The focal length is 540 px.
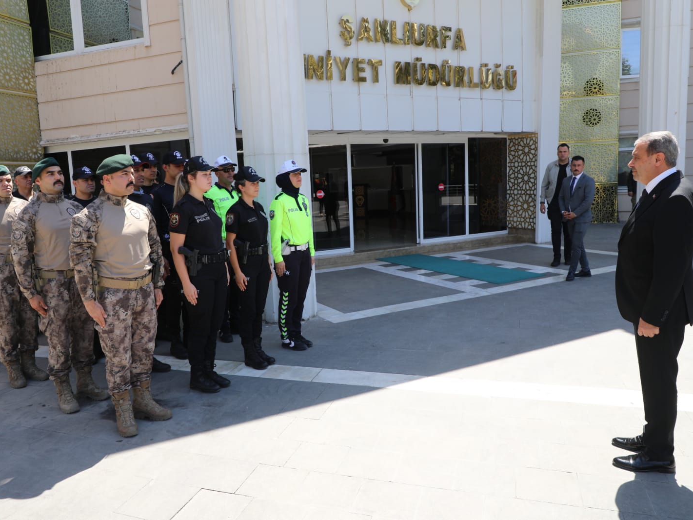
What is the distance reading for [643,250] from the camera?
3117mm

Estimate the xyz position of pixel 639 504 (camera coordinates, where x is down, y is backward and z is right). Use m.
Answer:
(1.30, -2.90, 1.56)

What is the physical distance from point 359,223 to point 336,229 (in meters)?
0.78

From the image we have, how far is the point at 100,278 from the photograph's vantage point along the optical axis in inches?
146

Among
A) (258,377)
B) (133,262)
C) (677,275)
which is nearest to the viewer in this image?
(677,275)

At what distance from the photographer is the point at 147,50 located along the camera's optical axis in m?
8.45

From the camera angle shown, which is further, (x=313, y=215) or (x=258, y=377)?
(x=313, y=215)

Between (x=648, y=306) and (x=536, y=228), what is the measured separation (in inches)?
376

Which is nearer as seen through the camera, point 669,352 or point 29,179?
point 669,352

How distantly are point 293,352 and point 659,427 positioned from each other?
10.8ft

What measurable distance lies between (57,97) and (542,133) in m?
9.57

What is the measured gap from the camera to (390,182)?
459 inches

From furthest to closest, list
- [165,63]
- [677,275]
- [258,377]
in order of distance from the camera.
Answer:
[165,63] > [258,377] > [677,275]

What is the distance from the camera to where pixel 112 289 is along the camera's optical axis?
3.71 m

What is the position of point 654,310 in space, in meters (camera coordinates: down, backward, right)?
(0.28, -3.01, 1.71)

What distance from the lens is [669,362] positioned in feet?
10.4

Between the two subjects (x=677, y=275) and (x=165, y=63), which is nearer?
(x=677, y=275)

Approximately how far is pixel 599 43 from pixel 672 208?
49.2ft

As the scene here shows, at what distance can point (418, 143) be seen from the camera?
1153 centimetres

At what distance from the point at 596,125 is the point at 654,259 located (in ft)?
48.0

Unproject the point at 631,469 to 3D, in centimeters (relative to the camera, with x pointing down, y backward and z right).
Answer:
(123, -320, 168)

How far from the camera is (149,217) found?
4035mm

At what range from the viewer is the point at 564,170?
9.62 m
